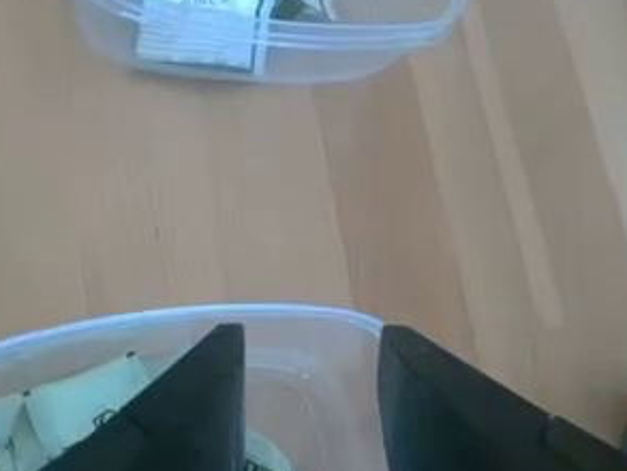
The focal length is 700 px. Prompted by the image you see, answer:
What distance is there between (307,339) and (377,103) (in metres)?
0.104

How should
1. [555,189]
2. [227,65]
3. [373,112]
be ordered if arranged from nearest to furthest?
[227,65] < [373,112] < [555,189]

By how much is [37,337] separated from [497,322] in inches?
6.71

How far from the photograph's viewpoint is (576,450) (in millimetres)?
69

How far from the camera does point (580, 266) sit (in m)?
0.303

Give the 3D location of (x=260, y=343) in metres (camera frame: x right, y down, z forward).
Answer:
(-0.018, 0.036, 0.232)

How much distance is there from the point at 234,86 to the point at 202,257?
70 mm

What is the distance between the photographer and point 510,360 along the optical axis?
0.273 m

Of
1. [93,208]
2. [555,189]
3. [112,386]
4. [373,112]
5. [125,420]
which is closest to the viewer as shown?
[125,420]

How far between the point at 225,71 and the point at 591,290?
17.5 centimetres

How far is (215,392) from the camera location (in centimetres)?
7.7

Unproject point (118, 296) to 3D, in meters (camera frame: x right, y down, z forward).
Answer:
(-0.062, 0.019, 0.218)

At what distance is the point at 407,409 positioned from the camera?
92 mm

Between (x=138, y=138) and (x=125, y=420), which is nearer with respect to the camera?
(x=125, y=420)

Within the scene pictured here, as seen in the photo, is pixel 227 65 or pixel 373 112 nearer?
pixel 227 65

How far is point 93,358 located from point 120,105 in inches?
3.52

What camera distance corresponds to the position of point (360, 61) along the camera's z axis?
0.904 feet

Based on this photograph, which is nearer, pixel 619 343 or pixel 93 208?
pixel 93 208

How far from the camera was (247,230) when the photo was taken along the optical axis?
24.4cm

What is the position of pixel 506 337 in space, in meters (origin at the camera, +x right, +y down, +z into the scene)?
(0.073, 0.039, 0.275)

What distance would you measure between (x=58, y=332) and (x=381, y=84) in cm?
16.5

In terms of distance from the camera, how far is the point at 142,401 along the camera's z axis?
2.90 inches

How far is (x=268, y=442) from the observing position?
0.210 meters
